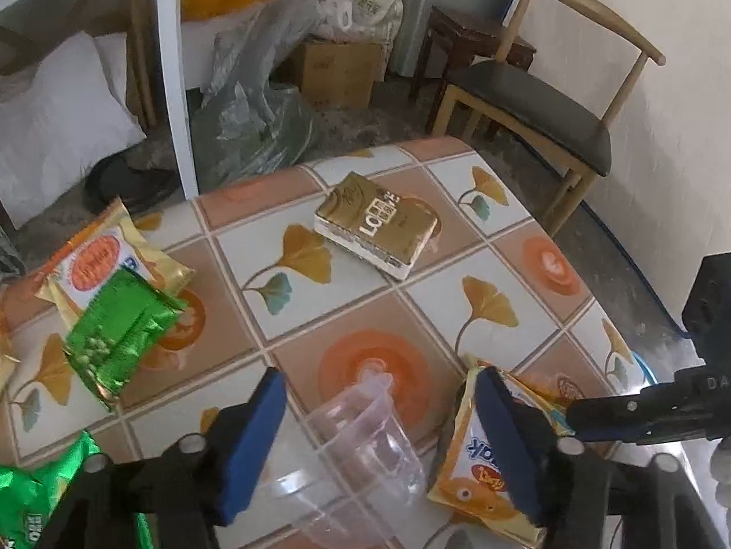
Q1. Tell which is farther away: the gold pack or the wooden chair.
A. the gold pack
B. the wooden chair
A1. B.

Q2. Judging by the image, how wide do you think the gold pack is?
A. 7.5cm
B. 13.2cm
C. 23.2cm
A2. A.

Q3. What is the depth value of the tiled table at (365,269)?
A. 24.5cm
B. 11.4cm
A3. A.

